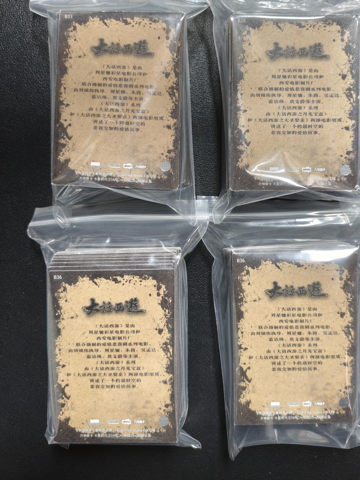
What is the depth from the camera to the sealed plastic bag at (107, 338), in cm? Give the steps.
Opposite edges: (116, 202), (116, 443)
Real span parallel to the image plane ≈ 12.6 cm
Apparent span = 443 - 202 = 241 px
Focal length ≈ 400 px
Depth = focal length × real span / apparent span = 400 × 12.6 / 241 = 20.9 cm
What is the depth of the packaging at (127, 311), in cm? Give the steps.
Opposite edges: (117, 212), (117, 444)
Real span parallel to the image plane ≈ 12.2 cm
Apparent span = 444 - 212 = 232 px
Depth = focal length × real span / apparent span = 400 × 12.2 / 232 = 21.0 cm
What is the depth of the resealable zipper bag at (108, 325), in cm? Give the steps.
Opposite edges: (117, 203), (117, 444)
Real span parallel to the image plane ≈ 12.6 cm
Apparent span = 444 - 203 = 241 px
Depth = focal length × real span / apparent span = 400 × 12.6 / 241 = 20.9 cm
